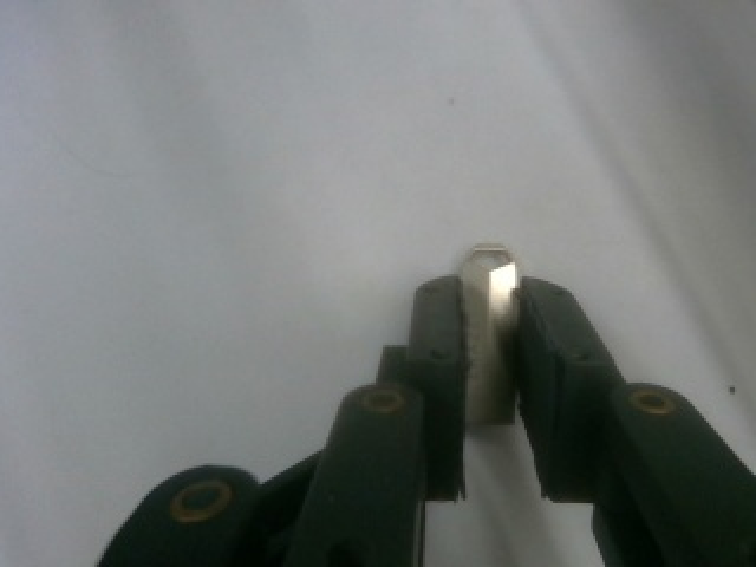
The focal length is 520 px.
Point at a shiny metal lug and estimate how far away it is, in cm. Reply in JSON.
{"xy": [487, 339], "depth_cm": 9.9}
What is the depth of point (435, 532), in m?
0.104
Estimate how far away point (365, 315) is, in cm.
11.2
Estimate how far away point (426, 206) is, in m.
0.118
